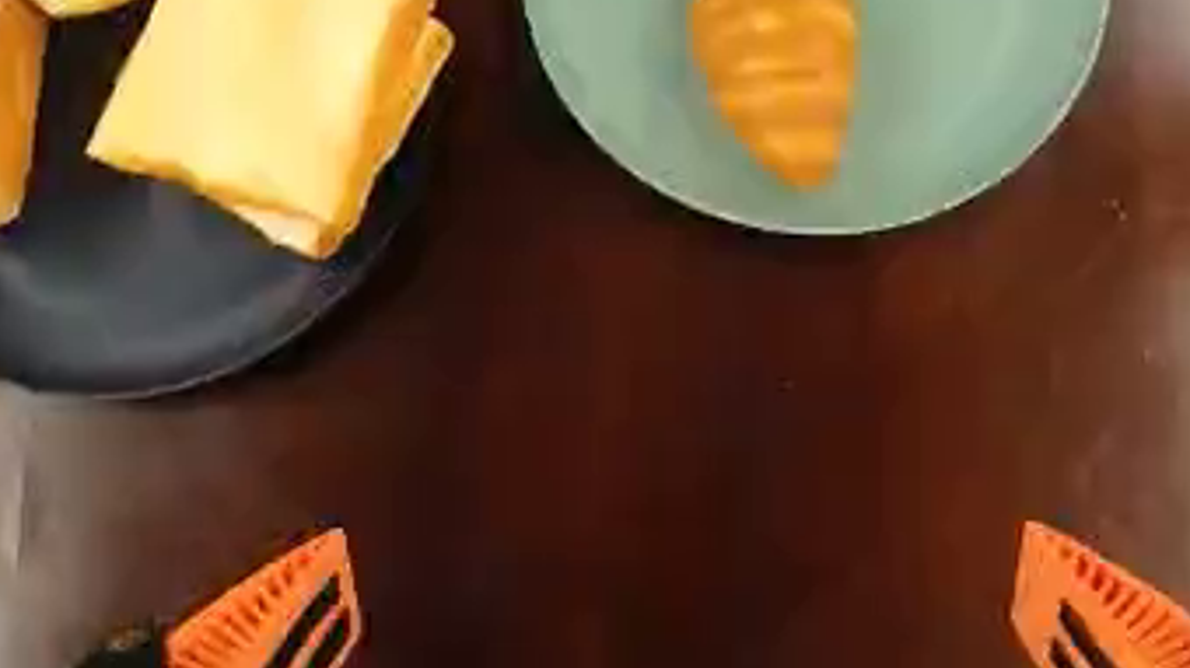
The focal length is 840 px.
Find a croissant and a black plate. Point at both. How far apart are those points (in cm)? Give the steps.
Croissant: pixel (771, 12), depth ≈ 32.8 cm
Black plate: pixel (127, 292), depth ≈ 35.6 cm
Offset across the image ≈ 29.2 cm
Depth offset = 35.6 - 32.8 = 2.8 cm
Total distance = sqrt(offset across the image^2 + depth offset^2) = sqrt(29.2^2 + 2.8^2) = 29.3 cm
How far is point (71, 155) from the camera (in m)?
0.37
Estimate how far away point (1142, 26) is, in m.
0.37
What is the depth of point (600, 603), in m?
0.34
